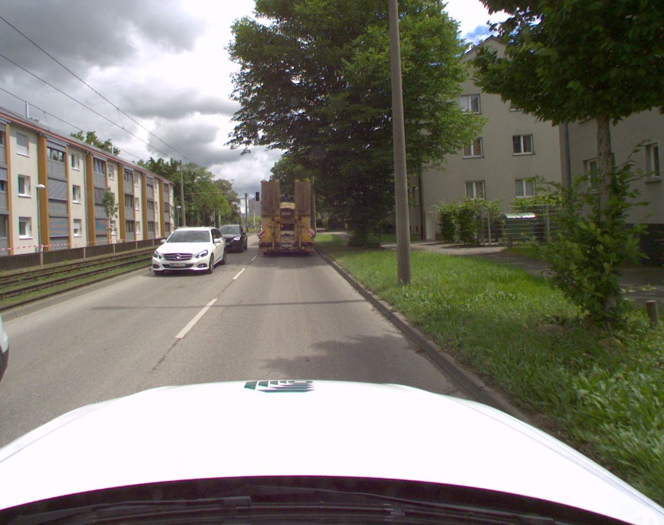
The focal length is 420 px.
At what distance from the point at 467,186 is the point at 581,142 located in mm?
10344

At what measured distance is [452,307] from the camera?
20.2ft

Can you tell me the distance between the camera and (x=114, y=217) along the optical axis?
124 feet

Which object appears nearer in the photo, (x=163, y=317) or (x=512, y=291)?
(x=163, y=317)

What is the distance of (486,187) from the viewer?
87.0 ft

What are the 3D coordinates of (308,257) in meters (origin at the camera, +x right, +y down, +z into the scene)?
(-1.20, -0.23, 19.13)

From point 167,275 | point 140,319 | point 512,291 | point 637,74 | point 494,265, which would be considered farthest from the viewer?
point 167,275

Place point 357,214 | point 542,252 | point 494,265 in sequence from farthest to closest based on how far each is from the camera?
point 357,214 > point 494,265 > point 542,252

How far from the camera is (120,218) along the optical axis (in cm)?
3895

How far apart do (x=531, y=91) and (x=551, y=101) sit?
258 millimetres

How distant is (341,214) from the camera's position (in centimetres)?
1971

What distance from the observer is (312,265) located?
1531 centimetres

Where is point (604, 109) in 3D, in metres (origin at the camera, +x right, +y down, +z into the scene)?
(2.67, -1.53, 4.49)

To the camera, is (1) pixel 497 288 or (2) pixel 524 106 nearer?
(2) pixel 524 106

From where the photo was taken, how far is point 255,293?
928 centimetres

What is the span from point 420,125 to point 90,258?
1883 centimetres

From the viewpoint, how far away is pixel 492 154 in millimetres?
26256

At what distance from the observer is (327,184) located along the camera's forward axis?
23.3 metres

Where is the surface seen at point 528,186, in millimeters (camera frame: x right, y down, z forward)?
(11431, -4548, 26653)

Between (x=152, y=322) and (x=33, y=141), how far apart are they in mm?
26663

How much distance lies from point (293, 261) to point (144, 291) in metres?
8.15

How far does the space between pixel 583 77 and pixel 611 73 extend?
0.36 meters

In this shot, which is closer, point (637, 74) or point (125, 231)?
point (637, 74)
